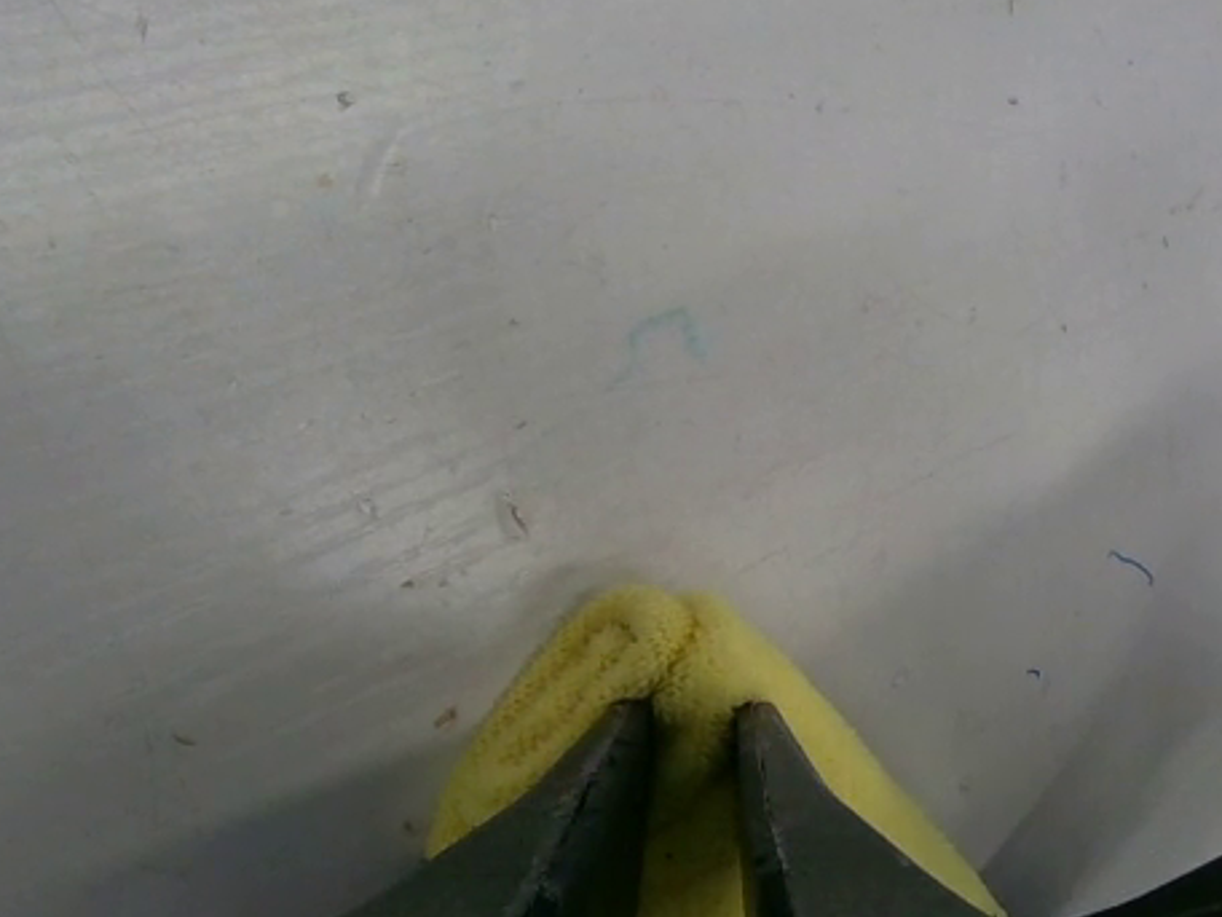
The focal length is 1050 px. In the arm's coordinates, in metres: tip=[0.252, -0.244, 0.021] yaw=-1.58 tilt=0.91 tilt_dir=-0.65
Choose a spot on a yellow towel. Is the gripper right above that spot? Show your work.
Yellow towel: pixel (641, 642)
Where the gripper would land: (675, 711)
Gap right in the image: about -0.004 m
Gap up in the image: about 0.011 m
Image right, in the arm's axes = (cos(yaw), sin(yaw)) = (cos(-1.58), sin(-1.58)) = (-0.009, -1.000)
Image up, in the arm's axes = (-sin(yaw), cos(yaw)) = (1.000, -0.009)
Move = gap right * image right + gap up * image up = -0.004 * (-0.009, -1.000) + 0.011 * (1.000, -0.009) = (0.011, 0.004) m
Goal = tip + move = (0.252, -0.244) + (0.011, 0.004) = (0.263, -0.240) m
Length of the move = sqrt(0.011^2 + 0.004^2) = 0.012 m
Lined up (within 0.02 m)? 0.012 < 0.02, so yes
